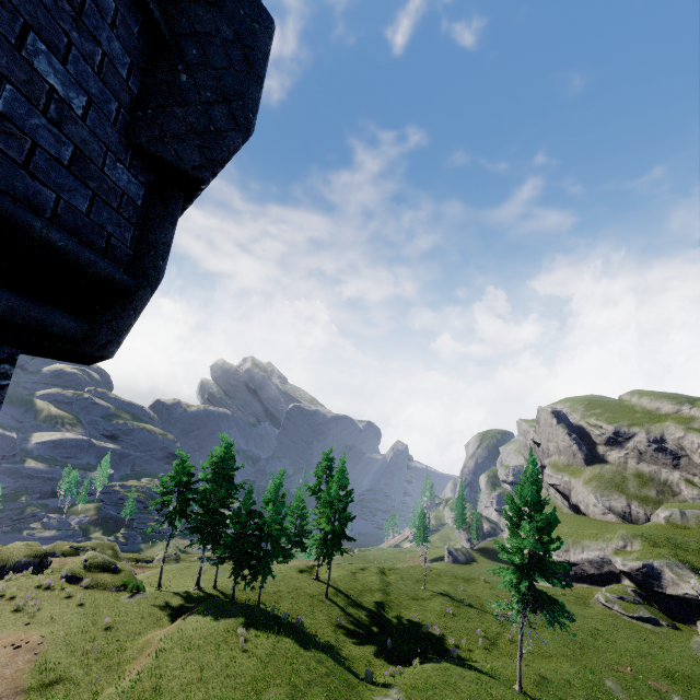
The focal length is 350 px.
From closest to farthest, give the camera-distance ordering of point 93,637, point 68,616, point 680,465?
point 93,637
point 68,616
point 680,465

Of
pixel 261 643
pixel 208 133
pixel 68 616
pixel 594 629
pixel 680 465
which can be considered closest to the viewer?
pixel 208 133

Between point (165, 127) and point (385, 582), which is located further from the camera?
point (385, 582)

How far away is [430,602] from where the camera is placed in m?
36.3

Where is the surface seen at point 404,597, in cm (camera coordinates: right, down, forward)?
(565, 2584, 3650)

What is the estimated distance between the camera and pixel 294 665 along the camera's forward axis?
2066cm

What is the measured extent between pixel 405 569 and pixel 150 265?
5173cm

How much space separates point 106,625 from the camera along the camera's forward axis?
25.0 metres

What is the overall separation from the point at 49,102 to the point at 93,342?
1281 mm

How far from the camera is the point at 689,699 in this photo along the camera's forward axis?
86.5ft

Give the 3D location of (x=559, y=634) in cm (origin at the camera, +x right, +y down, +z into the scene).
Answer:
(1934, 2630, 3231)

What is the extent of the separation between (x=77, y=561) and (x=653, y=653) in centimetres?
5252

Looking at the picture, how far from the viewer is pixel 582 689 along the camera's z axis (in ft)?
82.4

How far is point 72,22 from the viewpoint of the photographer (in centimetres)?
179

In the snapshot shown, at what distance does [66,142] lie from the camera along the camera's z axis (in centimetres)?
183

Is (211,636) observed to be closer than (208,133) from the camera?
No

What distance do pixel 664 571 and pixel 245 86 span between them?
58.6m

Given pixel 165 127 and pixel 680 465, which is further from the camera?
pixel 680 465

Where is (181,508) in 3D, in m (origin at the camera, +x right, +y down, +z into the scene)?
(-15.84, 14.82, 32.81)

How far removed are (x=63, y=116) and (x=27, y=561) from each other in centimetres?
4769

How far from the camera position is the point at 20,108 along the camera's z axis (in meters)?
1.59

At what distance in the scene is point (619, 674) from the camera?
2784 centimetres

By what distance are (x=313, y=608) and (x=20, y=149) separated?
128ft
